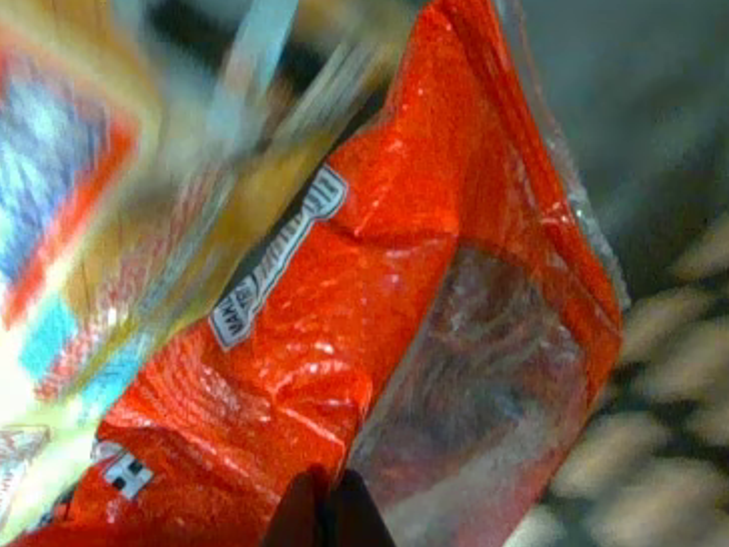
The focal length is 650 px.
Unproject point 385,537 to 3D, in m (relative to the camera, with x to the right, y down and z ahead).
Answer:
(0.002, 0.029, 0.072)

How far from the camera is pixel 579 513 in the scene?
244mm

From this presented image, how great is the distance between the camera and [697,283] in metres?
0.227

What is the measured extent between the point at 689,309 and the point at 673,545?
0.086 m

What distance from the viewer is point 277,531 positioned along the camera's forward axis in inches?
2.88

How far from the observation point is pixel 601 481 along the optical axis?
0.785 ft

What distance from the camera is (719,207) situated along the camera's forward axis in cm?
22.2

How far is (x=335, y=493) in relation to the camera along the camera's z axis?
0.275 feet

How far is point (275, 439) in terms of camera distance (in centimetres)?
11.0

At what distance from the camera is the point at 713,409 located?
0.237 meters

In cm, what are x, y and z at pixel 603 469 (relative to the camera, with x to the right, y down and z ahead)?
(8.6, 7.1, 23.8)

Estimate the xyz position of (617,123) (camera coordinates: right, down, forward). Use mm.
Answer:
(79, -47, 206)

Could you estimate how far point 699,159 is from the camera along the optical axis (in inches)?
8.47

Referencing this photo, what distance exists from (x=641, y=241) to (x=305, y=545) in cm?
18.1
